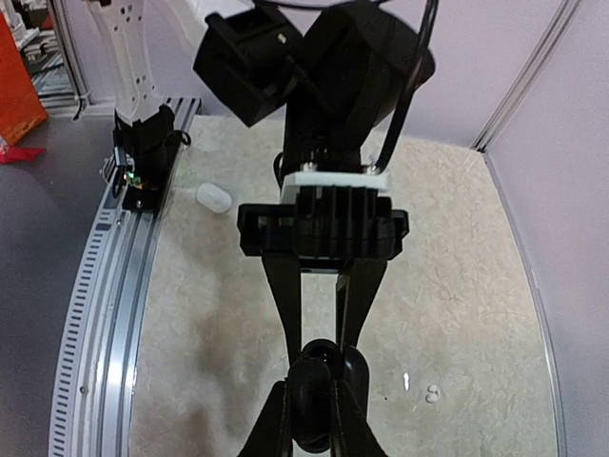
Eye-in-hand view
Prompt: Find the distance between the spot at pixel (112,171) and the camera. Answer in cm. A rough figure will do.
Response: 54

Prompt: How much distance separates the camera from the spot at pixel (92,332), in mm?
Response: 385

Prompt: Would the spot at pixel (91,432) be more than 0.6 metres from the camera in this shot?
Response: No.

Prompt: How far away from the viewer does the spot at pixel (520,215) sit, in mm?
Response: 637

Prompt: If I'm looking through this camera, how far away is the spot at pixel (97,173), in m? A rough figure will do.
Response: 0.53

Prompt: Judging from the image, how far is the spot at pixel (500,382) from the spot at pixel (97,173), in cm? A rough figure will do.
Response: 82

